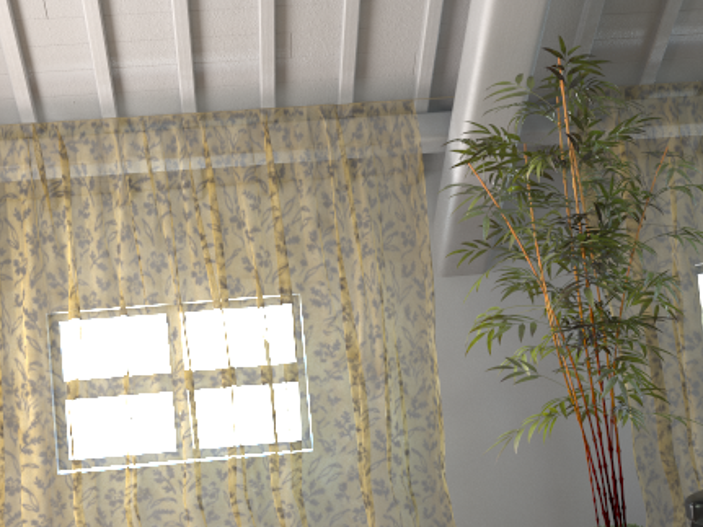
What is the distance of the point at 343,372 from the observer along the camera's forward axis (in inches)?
561

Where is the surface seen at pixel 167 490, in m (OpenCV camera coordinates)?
(-1.89, 2.33, 14.86)

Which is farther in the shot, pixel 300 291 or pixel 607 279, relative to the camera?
pixel 300 291

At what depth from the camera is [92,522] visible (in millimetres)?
15010

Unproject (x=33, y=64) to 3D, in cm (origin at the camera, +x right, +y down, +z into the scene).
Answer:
(-164, -102, 752)

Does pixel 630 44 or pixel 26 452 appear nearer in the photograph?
pixel 630 44

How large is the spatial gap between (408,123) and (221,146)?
2.04 m

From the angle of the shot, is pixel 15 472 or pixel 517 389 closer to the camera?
pixel 517 389

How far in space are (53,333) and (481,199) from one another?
7.92 meters

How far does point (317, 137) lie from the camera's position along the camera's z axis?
47.6 ft

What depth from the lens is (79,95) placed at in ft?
25.5

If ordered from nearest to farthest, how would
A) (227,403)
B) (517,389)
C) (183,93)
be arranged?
1. (183,93)
2. (517,389)
3. (227,403)

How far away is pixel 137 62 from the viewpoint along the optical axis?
24.9 feet

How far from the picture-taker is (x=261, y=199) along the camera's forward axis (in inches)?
588

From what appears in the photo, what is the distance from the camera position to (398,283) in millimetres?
14179

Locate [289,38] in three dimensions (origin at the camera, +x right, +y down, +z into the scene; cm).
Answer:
(-32, -117, 757)

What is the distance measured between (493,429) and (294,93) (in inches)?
92.5

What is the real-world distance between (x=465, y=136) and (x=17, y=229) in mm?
9125

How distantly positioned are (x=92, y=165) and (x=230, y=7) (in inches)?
328

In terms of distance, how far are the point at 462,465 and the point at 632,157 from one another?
571 centimetres

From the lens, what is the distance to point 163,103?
7.91 m

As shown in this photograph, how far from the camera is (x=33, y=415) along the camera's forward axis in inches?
603

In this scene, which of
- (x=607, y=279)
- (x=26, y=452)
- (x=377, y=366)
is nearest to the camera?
(x=607, y=279)
